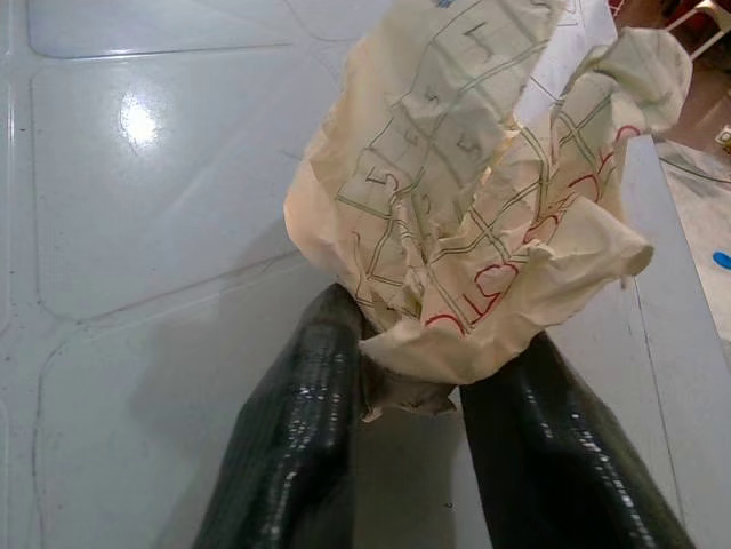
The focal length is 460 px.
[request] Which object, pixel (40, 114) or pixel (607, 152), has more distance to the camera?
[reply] pixel (40, 114)
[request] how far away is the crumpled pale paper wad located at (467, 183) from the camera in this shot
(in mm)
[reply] about 90 mm
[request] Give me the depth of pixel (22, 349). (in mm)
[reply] about 89 mm
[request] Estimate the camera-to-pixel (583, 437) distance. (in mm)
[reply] about 61 mm
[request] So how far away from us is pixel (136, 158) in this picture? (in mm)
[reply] about 120 mm
